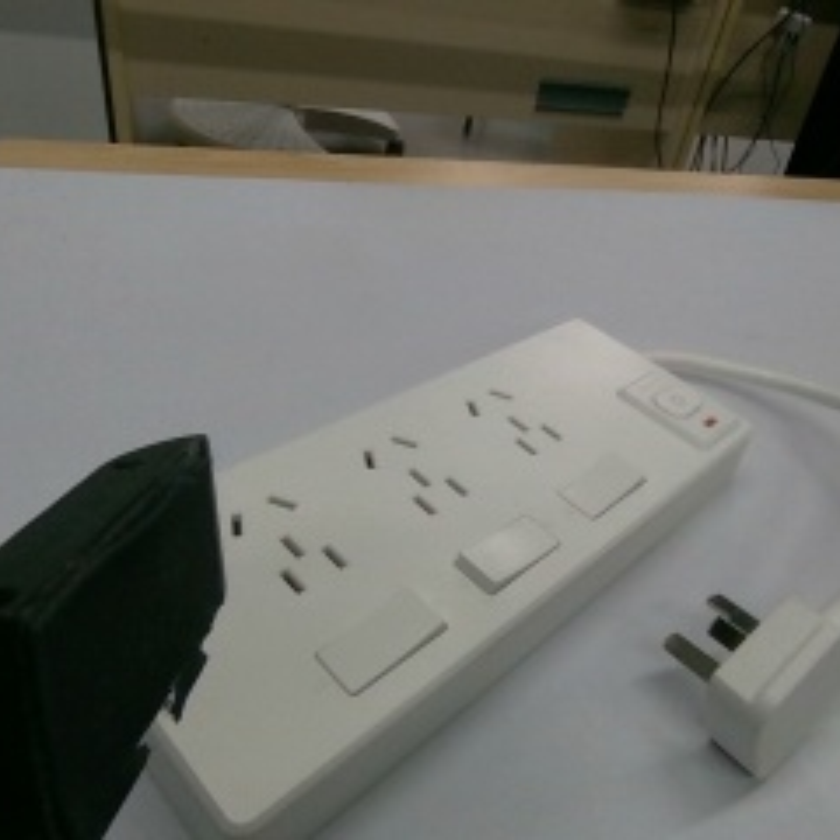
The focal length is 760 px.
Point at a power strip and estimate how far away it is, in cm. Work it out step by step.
Position in the image: (432, 526)
Edge pixels: (309, 438), (505, 671)
Apparent size = √((505 - 309)² + (671 - 438)²) = 304 px
Actual size ≈ 8.7 cm
Depth = focal length × actual size / apparent size = 760 × 8.7 / 304 = 21.7 cm
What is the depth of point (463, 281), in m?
0.370
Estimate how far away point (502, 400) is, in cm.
25.8
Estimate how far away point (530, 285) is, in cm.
37.8
